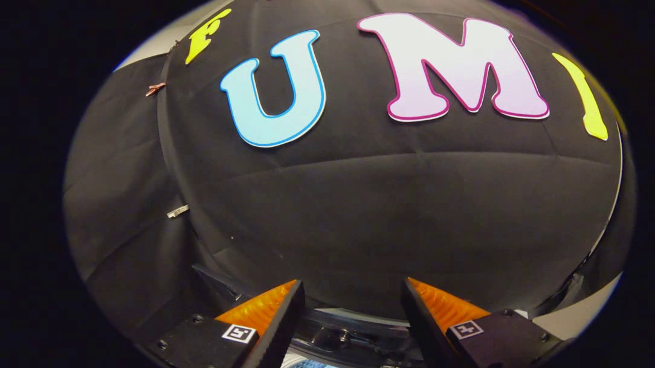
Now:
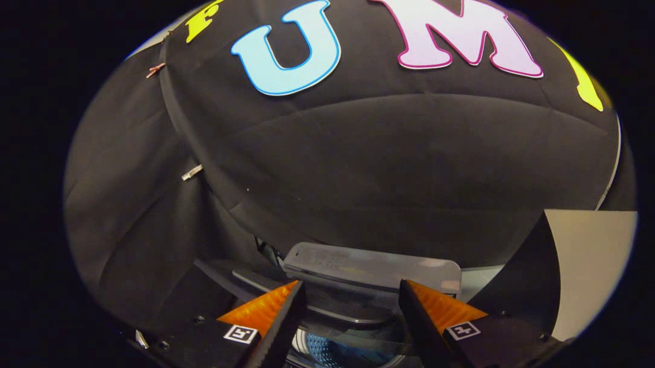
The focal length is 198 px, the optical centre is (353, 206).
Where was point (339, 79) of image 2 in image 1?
[323, 133]
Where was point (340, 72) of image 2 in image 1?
[324, 125]
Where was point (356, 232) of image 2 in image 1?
[339, 292]
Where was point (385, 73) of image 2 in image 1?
[373, 126]
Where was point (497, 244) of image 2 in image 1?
[490, 302]
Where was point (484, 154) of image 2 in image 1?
[479, 218]
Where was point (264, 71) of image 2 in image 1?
[248, 116]
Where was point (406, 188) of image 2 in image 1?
[392, 254]
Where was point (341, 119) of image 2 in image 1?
[324, 179]
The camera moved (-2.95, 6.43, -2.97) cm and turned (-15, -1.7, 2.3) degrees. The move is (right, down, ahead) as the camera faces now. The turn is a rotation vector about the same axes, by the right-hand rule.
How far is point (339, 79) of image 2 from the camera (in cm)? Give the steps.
Same point in image 1: (323, 133)
Lens distortion: too large to triangulate
Estimated depth ≈ 35.5 cm
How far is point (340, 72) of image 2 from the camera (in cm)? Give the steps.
Same point in image 1: (324, 125)
Lens distortion: too large to triangulate
Estimated depth ≈ 34.2 cm
